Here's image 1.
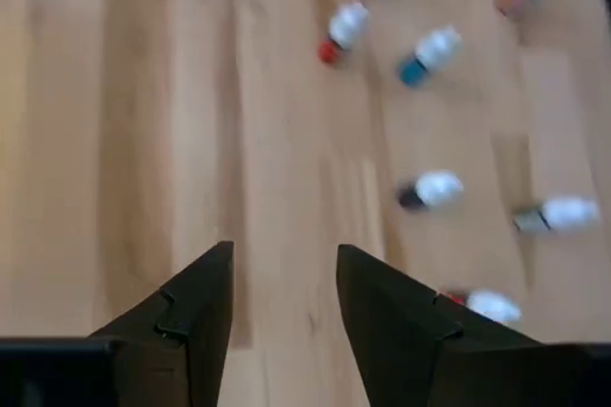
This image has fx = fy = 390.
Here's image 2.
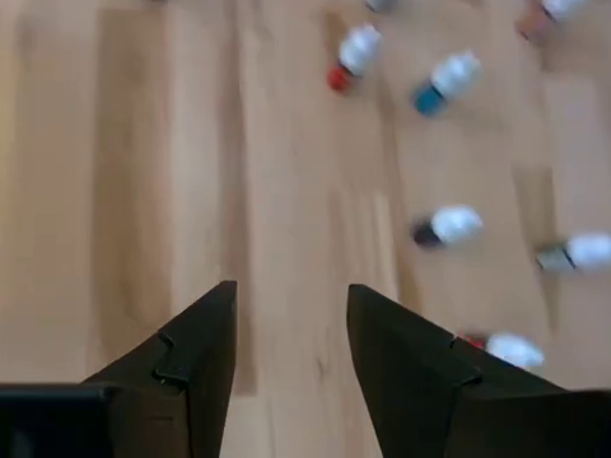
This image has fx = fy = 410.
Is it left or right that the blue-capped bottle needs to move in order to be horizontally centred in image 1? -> left
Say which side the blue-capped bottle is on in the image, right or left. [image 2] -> right
